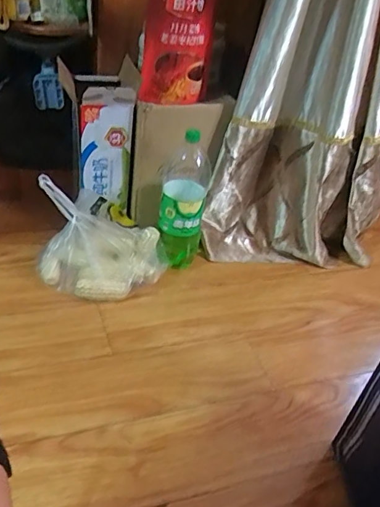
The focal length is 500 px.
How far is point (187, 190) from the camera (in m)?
1.069
